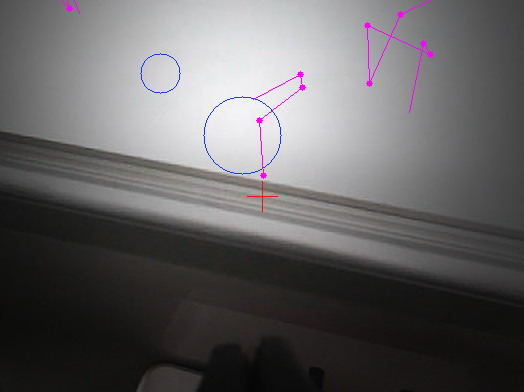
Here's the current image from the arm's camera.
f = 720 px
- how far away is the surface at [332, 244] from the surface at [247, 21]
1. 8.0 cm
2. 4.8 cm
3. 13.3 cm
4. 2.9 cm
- 1. 8.0 cm
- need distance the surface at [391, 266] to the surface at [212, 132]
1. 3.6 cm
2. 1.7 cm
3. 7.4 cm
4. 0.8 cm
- 3. 7.4 cm
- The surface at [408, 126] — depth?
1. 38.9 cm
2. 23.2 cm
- 2. 23.2 cm
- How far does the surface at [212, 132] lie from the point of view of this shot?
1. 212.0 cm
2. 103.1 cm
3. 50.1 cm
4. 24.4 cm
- 4. 24.4 cm
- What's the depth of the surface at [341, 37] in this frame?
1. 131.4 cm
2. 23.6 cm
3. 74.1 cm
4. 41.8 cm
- 2. 23.6 cm
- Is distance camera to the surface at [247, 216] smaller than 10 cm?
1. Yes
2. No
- 2. No
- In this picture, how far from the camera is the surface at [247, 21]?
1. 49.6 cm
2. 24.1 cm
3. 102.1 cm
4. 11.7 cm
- 2. 24.1 cm
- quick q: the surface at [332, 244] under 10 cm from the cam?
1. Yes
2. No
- 2. No
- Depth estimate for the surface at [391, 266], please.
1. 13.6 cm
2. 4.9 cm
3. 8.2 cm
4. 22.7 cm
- 4. 22.7 cm
